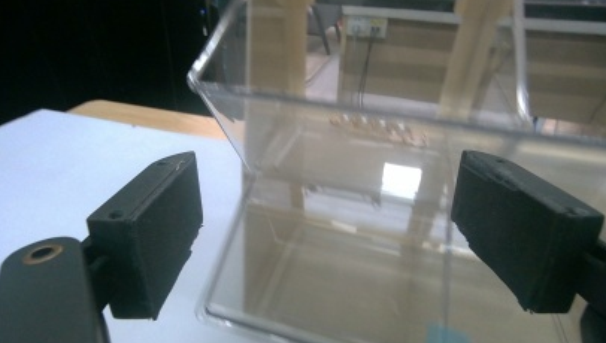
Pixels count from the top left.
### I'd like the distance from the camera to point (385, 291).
28.7 cm

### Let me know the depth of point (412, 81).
24.4 cm

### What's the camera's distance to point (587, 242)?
6.4 cm

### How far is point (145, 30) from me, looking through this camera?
127.0 cm

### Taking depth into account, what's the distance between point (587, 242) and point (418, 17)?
19.9 cm

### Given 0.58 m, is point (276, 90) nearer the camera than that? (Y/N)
Y

